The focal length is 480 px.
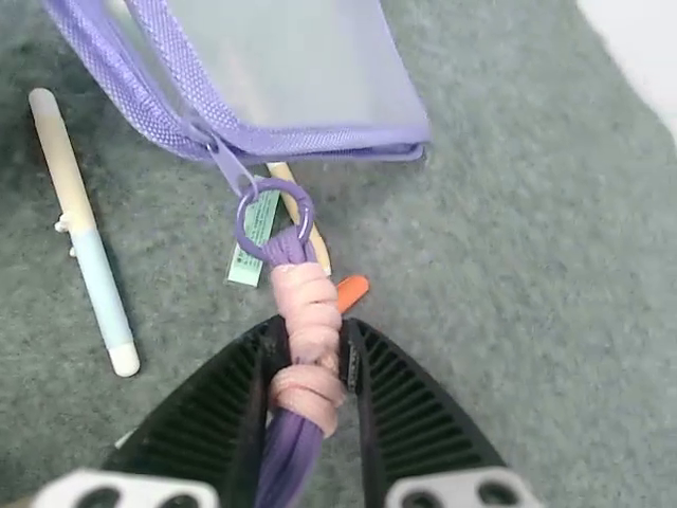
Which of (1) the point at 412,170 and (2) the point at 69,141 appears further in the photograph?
(1) the point at 412,170

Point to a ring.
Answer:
(273,216)

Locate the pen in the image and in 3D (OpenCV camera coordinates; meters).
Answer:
[86, 234], at (-0.123, -0.009, 0.224)

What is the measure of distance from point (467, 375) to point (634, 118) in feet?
0.970

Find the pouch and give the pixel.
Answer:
[275, 64]

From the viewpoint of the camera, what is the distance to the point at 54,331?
0.220 m

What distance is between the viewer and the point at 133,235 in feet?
0.793

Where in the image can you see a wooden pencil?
(318, 247)

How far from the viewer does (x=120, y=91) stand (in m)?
0.144

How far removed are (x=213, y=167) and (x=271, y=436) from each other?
0.612 ft

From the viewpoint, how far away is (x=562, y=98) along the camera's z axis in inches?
15.53

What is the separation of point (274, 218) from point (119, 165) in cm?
8.3

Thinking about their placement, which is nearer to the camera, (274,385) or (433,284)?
(274,385)

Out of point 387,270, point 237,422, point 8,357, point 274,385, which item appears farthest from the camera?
point 387,270

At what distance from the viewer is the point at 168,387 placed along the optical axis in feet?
0.773

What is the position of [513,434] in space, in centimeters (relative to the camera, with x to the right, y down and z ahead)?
(10.8, 11.8, 31.4)

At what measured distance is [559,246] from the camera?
36.2 centimetres

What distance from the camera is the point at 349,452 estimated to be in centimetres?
26.6

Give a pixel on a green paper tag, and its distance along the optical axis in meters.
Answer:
[246, 269], 0.246 meters

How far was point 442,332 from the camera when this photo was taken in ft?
1.004

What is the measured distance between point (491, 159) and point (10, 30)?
300 mm

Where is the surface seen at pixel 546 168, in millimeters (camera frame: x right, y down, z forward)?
(153, -67, 372)
